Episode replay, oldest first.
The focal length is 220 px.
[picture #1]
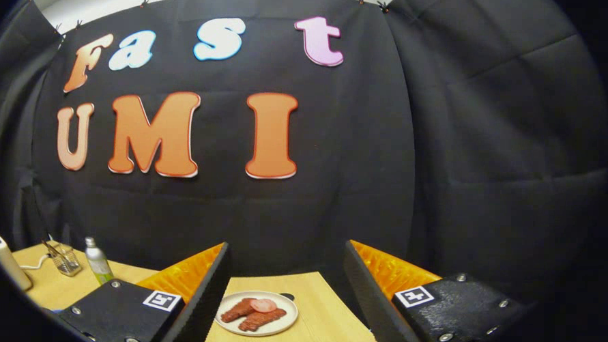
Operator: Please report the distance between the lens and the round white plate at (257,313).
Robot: 42.0 centimeters
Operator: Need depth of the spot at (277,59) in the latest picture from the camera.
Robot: 65.5 centimeters
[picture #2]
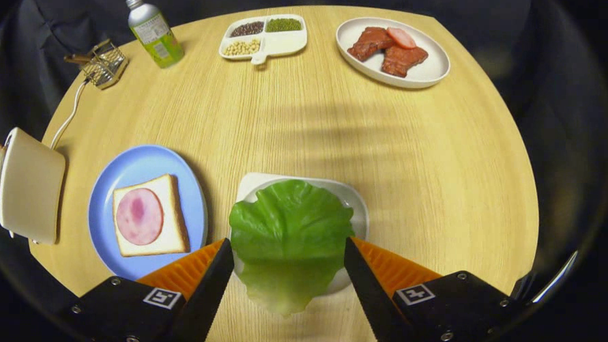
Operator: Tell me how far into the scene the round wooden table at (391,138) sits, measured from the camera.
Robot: 26.6 centimeters
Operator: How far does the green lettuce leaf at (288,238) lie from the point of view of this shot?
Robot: 15.8 centimeters
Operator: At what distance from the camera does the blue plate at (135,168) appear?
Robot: 24.6 centimeters
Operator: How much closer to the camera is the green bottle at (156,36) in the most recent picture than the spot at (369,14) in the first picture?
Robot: 47.9 centimeters
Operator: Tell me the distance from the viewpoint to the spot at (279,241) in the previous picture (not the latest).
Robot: 68.6 centimeters
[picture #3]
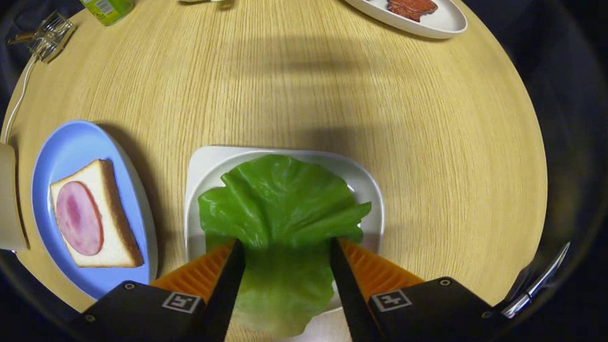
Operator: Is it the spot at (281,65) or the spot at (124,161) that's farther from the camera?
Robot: The spot at (281,65)
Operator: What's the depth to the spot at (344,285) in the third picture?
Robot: 10.7 centimeters
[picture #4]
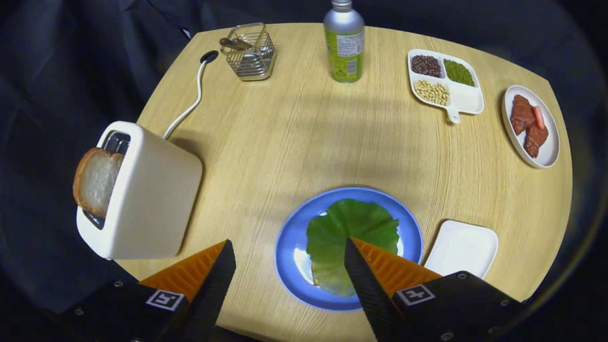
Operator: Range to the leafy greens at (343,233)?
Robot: 29.2 centimeters
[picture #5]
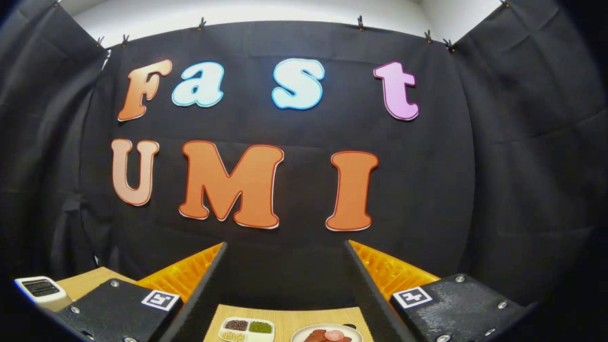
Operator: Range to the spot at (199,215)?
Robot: 67.5 centimeters
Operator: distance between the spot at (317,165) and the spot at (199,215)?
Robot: 42.9 centimeters
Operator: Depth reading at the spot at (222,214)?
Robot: 67.6 centimeters
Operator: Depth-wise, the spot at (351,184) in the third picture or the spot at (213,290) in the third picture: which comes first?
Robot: The spot at (213,290) in the third picture
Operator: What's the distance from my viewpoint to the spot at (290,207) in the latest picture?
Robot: 68.7 centimeters
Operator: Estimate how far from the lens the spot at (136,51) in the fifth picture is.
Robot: 73.7 centimeters
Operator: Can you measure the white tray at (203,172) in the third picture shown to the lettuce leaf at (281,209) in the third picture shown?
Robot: 6.6 centimeters
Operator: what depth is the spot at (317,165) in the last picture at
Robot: 69.6 centimeters
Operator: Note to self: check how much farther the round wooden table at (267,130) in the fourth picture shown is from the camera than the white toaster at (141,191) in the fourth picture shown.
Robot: 14.9 centimeters
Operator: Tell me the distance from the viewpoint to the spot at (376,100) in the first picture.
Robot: 72.0 centimeters
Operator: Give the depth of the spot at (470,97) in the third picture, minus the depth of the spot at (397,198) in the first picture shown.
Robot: -55.2 centimeters
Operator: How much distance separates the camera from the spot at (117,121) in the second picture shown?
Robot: 29.6 centimeters
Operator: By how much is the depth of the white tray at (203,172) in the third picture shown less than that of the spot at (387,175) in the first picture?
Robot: 57.9 centimeters
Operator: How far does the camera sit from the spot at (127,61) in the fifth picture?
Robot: 72.8 centimeters
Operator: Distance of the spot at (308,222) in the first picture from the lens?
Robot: 69.9 centimeters
